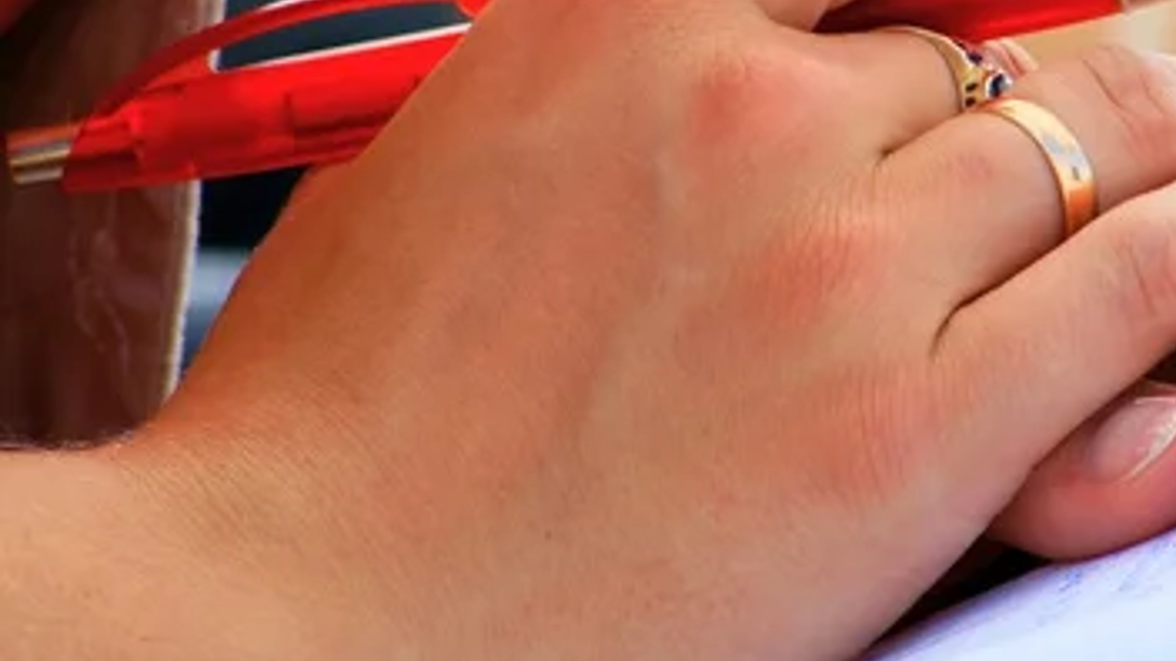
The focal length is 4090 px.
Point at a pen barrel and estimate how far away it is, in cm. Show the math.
Location: (255, 118)
Edge pixels: (65, 168), (462, 35)
Size in pixels = sqrt((462 - 65)^2 + (168 - 35)^2) = 419 px
Real size ≈ 4.0 cm
Distance = focal length * real size / size in pixels = 4090 * 4.0 / 419 = 39.0 cm
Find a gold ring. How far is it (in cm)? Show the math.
Location: (1054, 155)
Edge pixels: (1013, 98), (1094, 218)
Size in pixels = sqrt((1094 - 1013)^2 + (218 - 98)^2) = 145 px
Real size ≈ 1.3 cm
Distance = focal length * real size / size in pixels = 4090 * 1.3 / 145 = 36.7 cm
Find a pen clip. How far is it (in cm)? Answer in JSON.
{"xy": [299, 15], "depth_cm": 40.0}
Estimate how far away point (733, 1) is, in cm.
36.0
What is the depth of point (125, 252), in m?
0.430
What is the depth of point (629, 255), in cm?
34.8
